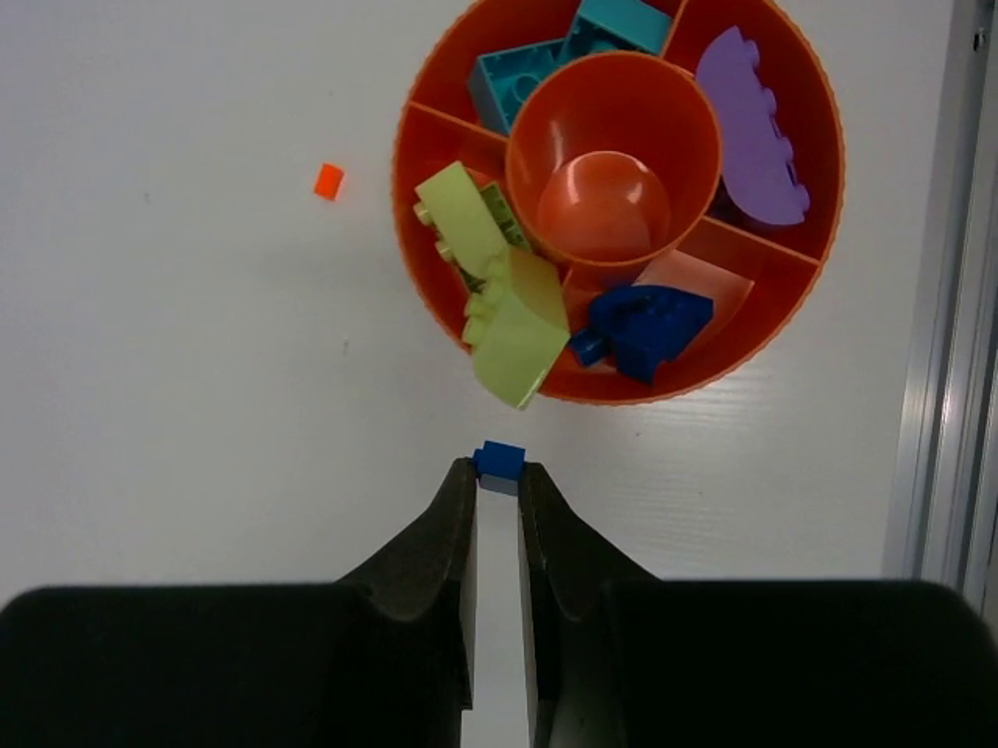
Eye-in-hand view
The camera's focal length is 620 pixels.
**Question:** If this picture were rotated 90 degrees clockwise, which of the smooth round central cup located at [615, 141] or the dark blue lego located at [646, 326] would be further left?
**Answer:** the dark blue lego

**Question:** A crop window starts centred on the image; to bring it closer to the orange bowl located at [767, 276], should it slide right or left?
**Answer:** right

